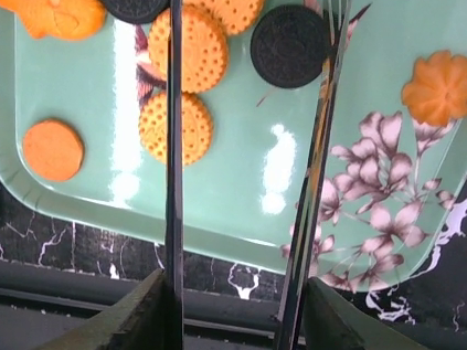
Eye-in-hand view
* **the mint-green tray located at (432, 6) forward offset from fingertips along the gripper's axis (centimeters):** 16.6
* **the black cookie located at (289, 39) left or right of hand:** right
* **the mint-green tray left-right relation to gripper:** right
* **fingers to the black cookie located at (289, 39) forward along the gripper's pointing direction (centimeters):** 15.5
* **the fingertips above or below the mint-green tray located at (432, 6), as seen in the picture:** below
